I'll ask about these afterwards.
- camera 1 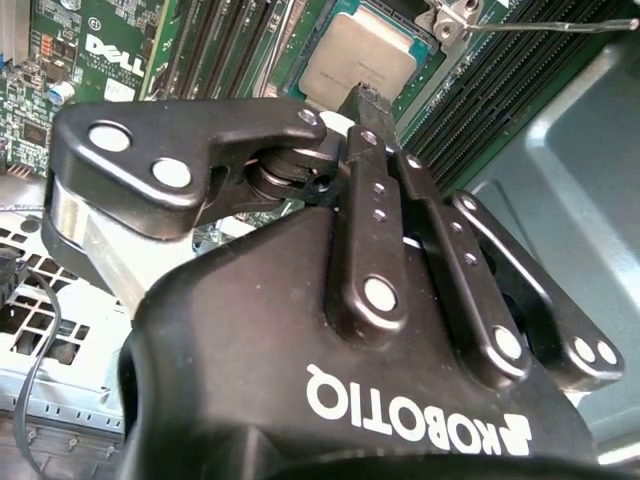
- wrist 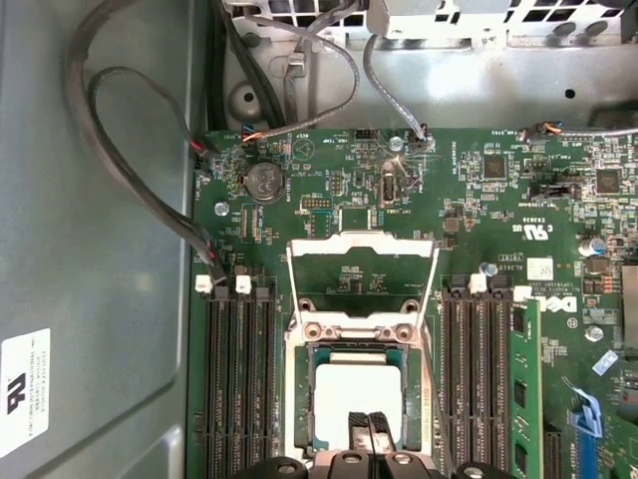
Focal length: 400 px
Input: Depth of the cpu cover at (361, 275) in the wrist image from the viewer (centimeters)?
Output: 20.7 centimeters
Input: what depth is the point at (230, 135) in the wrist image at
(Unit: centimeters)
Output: 21.5 centimeters
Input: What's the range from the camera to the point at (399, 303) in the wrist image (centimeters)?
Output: 20.6 centimeters
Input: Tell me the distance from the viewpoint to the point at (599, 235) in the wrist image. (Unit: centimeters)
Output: 20.2 centimeters
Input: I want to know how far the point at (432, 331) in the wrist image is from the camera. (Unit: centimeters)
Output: 20.4 centimeters
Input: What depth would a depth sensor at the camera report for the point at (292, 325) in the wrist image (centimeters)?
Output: 20.2 centimeters
